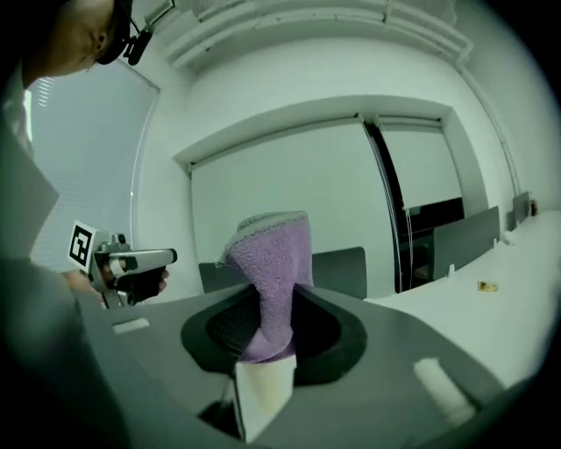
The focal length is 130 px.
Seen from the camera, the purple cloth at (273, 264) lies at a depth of 8.8 centimetres.
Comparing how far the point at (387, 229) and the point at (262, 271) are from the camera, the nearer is the point at (262, 271).
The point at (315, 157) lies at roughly 71.1 centimetres from the camera.
